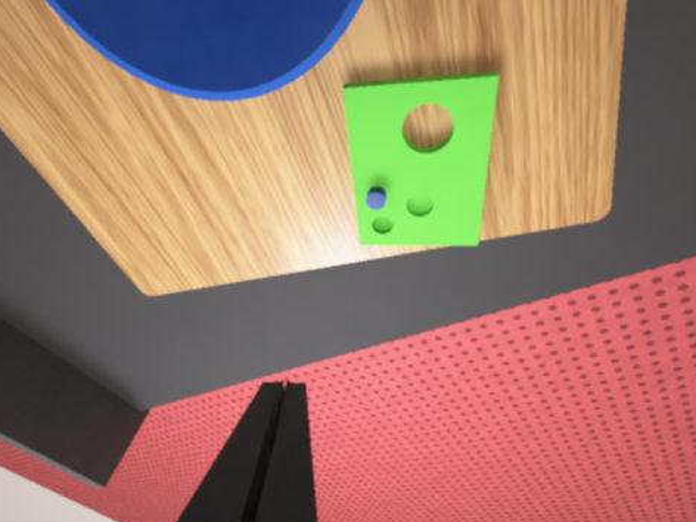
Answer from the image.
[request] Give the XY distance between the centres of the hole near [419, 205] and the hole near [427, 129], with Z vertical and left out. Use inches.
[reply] 2.2
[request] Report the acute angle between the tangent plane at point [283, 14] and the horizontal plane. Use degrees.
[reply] 59
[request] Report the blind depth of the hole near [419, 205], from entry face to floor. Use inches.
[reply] 0.2
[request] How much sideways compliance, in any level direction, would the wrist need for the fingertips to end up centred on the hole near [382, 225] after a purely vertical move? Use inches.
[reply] 1.6
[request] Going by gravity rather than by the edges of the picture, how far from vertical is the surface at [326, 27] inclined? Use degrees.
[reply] 19
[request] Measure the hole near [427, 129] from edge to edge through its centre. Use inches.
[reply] 1.3
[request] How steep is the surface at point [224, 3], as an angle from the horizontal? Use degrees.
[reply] 56
